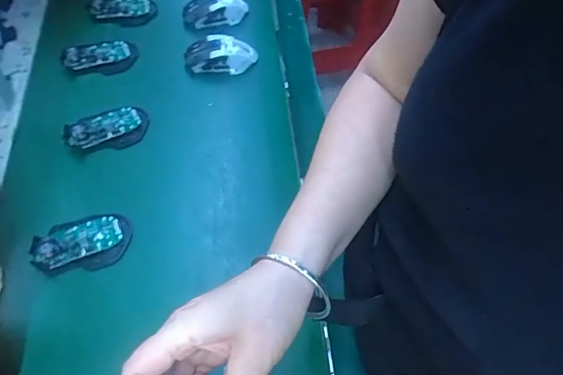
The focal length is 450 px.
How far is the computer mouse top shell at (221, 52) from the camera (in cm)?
73.7
